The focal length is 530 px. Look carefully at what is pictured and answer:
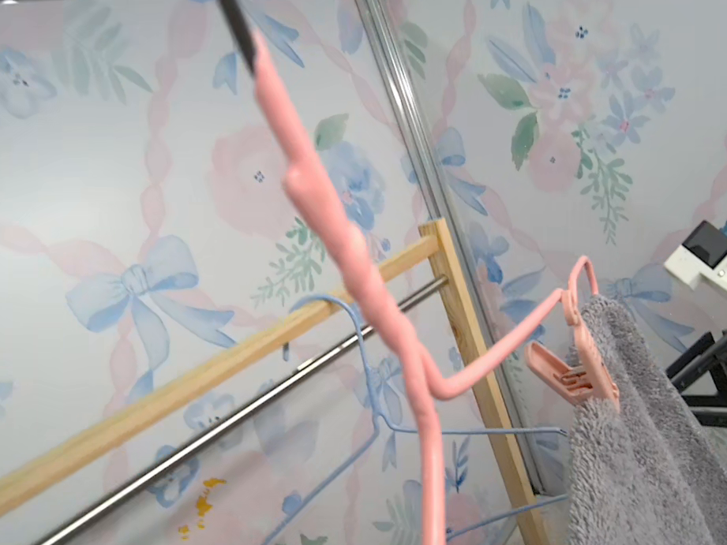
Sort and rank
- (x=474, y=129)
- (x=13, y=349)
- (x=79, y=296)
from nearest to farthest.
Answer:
(x=13, y=349), (x=79, y=296), (x=474, y=129)

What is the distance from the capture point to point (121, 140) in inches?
25.74

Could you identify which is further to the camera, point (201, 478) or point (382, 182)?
point (382, 182)

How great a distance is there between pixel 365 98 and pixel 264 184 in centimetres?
25.1

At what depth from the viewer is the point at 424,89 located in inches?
36.31

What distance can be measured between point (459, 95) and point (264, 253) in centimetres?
40.1

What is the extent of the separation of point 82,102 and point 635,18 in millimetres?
659

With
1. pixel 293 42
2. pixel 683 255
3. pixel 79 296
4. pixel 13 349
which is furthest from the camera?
pixel 293 42

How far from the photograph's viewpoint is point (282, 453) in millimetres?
713

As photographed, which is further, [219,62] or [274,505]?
[219,62]

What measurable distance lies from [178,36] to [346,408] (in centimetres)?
50.8

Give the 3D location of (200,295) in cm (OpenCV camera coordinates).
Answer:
(-19.5, 3.0, 68.2)

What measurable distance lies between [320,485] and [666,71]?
2.288 feet

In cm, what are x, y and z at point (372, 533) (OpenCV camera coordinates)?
(1.5, 37.7, 78.5)

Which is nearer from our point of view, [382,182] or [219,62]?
[219,62]

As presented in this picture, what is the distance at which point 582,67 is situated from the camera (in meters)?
0.733

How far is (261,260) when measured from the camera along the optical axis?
747mm

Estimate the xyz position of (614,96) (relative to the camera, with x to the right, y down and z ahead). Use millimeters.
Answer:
(348, -225, 717)

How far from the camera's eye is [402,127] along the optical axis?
94.7 cm

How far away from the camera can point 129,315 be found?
0.626m

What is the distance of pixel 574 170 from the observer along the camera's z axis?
2.599 feet

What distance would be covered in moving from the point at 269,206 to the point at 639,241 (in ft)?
1.783

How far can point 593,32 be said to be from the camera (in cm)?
70.9
